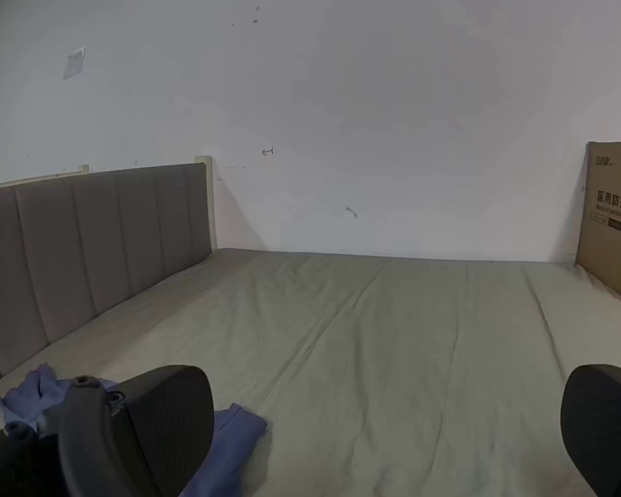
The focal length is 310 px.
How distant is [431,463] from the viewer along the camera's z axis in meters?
0.321

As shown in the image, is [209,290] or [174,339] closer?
[174,339]

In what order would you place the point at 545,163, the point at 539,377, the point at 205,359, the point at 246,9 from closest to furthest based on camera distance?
the point at 539,377 < the point at 205,359 < the point at 545,163 < the point at 246,9

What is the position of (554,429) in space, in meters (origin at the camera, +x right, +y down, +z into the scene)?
(0.328, 0.279, 0.309)

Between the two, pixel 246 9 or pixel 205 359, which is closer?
pixel 205 359

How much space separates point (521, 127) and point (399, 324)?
0.855 m

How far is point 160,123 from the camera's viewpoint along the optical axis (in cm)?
128.7

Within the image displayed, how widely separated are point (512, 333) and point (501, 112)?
801 millimetres

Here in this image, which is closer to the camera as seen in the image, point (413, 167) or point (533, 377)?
point (533, 377)

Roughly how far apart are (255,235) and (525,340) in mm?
1042

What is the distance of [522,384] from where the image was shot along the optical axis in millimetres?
419

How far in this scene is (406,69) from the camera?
0.957 metres

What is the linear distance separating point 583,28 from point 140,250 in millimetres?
1785

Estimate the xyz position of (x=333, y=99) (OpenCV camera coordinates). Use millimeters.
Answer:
(66, -542, 1059)

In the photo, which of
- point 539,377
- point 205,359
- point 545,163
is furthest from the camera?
point 545,163

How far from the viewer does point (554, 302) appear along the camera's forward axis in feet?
2.202

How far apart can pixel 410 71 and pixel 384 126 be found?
22.5 cm

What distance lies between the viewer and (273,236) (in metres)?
1.272

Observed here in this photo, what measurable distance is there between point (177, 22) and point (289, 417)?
1.563 metres

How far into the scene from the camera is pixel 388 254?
1.161 metres

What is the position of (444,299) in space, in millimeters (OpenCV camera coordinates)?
(350, 142, 772)

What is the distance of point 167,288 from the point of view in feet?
2.996

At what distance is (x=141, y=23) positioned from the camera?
1.186m
